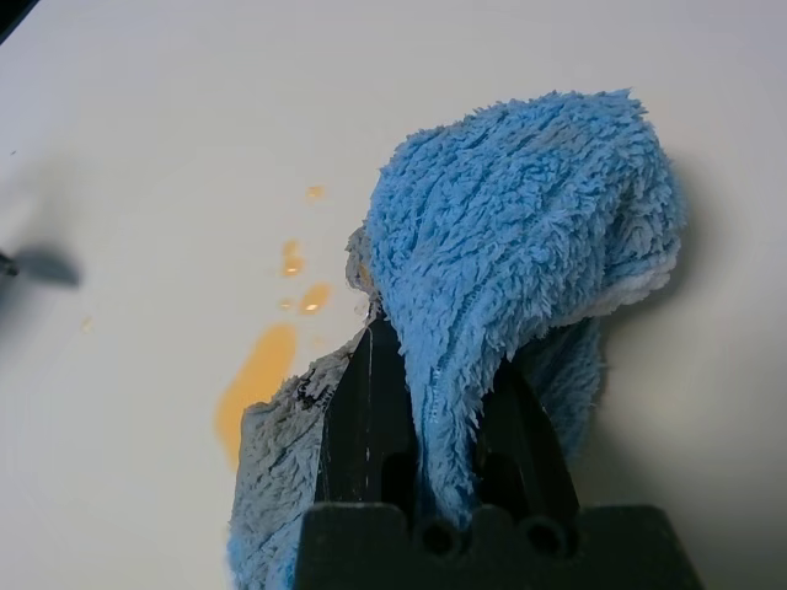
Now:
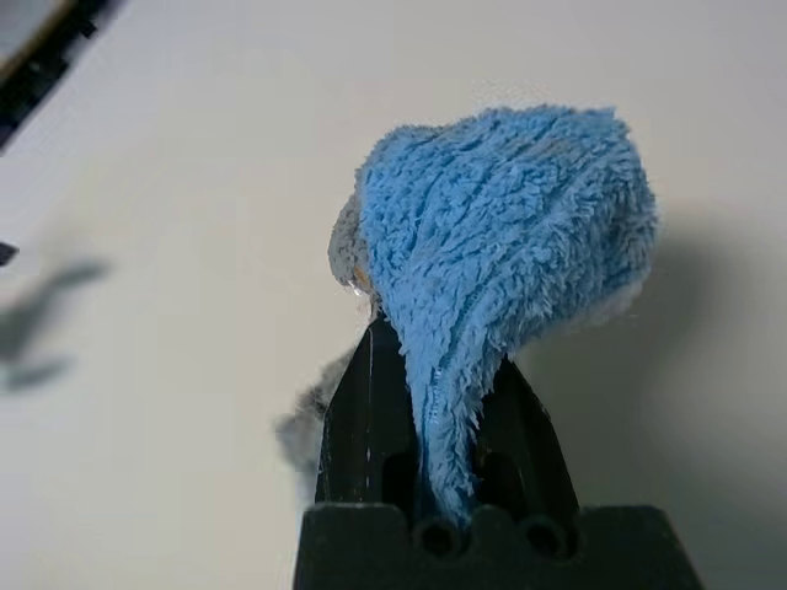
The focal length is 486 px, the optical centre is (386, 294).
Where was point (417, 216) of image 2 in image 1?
moved
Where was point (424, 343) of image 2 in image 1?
moved
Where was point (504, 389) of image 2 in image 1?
on the gripper
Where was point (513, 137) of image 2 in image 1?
moved
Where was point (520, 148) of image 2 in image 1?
moved
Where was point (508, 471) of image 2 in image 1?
on the gripper
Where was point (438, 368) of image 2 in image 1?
moved
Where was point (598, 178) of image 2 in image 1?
moved
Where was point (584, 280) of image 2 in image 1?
on the gripper
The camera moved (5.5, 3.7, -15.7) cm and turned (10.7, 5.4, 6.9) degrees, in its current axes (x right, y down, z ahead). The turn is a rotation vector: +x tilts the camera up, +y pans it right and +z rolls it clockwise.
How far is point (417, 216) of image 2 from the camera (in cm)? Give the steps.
In image 1: it moved, so can't triangulate
Depth by eye ≈ 9.7 cm
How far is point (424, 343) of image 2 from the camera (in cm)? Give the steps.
In image 1: it moved, so can't triangulate
Depth by eye ≈ 8.6 cm
